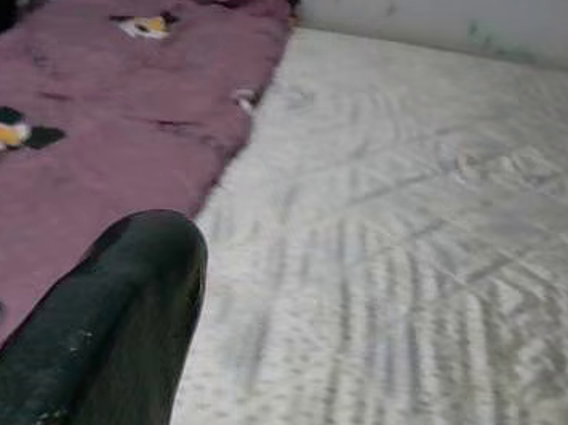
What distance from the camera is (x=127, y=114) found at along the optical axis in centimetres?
89.0

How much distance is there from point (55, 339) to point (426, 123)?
3.300ft

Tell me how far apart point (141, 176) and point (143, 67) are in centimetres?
32.0

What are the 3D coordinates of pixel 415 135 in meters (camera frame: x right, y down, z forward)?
(0.202, -0.119, 0.990)

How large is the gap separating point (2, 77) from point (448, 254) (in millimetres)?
654

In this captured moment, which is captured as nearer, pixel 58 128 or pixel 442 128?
pixel 58 128

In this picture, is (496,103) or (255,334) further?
(496,103)

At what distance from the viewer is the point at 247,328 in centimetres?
60.5

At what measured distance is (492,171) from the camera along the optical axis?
912 millimetres

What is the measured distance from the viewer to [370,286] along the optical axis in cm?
67.0

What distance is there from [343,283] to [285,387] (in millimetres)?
155

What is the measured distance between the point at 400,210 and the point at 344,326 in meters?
0.235

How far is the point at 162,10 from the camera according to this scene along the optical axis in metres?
1.233

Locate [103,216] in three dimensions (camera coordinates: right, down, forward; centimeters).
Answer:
(-17.9, 0.4, 68.2)

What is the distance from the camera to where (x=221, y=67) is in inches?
41.46

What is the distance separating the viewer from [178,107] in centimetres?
92.3

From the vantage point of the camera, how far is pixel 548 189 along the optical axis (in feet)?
2.914

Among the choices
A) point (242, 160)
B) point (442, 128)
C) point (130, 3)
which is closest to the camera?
point (242, 160)

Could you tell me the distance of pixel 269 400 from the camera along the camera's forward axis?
1.757 feet

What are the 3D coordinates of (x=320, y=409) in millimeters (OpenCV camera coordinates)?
(30, 161, 530)

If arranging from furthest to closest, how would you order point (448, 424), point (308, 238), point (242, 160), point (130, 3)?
1. point (130, 3)
2. point (242, 160)
3. point (308, 238)
4. point (448, 424)

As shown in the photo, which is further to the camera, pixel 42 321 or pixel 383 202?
pixel 383 202

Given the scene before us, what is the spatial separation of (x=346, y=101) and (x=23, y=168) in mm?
512
